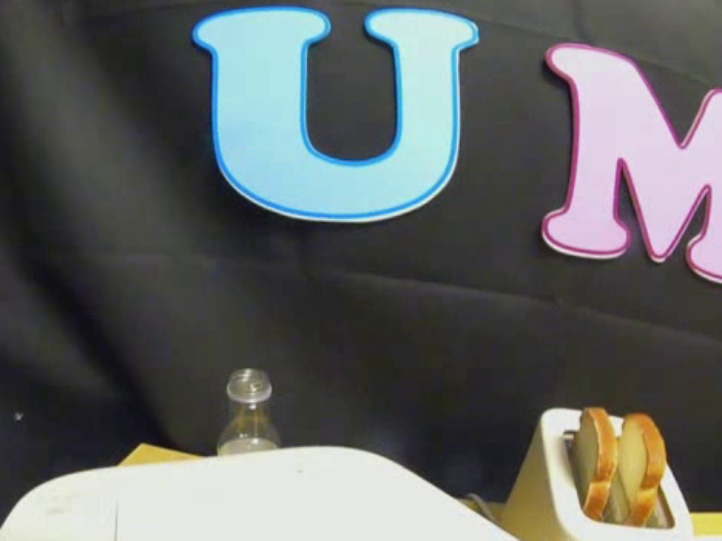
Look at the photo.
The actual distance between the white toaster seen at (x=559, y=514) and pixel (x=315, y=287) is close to 384 mm.
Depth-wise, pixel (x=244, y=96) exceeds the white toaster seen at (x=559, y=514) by 250 mm.
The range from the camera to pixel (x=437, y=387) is 581 mm.
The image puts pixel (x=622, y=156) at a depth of 525 mm.
